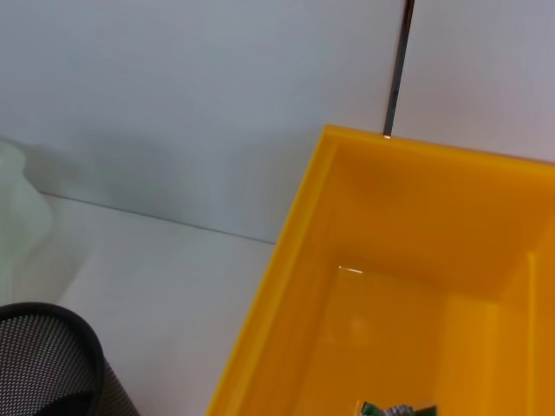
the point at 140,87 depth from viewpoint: 12.2 inches
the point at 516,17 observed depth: 9.1 inches
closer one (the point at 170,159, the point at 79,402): the point at 79,402
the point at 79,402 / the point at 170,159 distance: 6.2 inches
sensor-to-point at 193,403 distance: 12.2 inches
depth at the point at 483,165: 11.0 inches
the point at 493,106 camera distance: 10.4 inches
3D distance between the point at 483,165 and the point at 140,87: 7.8 inches
